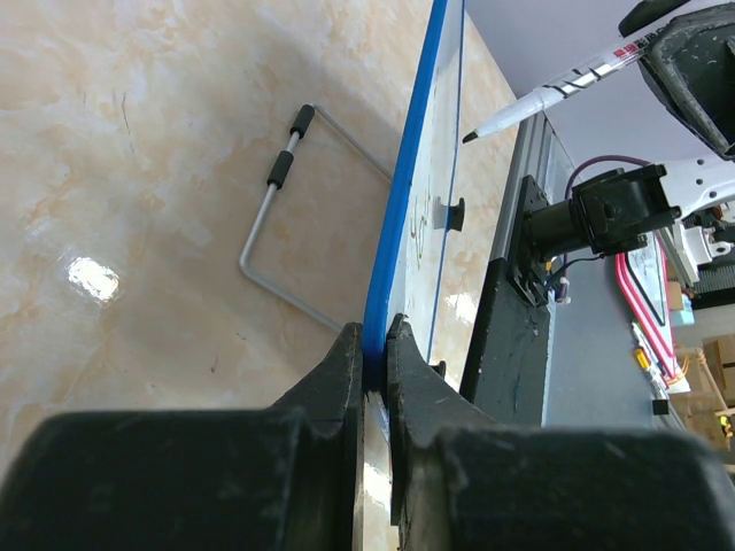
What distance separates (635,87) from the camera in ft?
2.267

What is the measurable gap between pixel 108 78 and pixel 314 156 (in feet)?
0.437

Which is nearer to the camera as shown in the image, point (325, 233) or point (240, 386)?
point (240, 386)

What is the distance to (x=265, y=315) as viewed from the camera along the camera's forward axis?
0.258 m

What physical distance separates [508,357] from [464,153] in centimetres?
22.8

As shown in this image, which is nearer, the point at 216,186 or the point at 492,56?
the point at 216,186

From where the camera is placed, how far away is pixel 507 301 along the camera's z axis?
480 mm

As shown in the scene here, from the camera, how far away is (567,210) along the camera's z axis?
20.20 inches

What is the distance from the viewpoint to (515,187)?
578mm

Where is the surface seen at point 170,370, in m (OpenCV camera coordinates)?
(-0.096, 0.044, 0.211)

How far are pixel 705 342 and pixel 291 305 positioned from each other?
3.842m

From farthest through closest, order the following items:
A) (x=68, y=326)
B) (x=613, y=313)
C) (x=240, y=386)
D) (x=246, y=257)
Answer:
(x=613, y=313)
(x=246, y=257)
(x=240, y=386)
(x=68, y=326)

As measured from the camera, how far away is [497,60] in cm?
70.7

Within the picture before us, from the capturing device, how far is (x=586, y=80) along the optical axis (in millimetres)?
182

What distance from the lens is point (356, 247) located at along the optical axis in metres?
0.330

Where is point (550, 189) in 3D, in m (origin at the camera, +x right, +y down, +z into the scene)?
(0.274, -0.133, 0.690)

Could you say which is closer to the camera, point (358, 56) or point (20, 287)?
point (20, 287)

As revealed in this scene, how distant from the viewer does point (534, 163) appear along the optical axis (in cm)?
66.6

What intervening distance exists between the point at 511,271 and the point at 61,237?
415 millimetres

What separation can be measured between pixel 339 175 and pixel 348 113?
6.3cm

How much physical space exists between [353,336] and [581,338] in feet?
1.932

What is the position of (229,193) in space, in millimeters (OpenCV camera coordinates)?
(-83, -48, 259)

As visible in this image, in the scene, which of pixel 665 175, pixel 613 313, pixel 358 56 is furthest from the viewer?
pixel 613 313
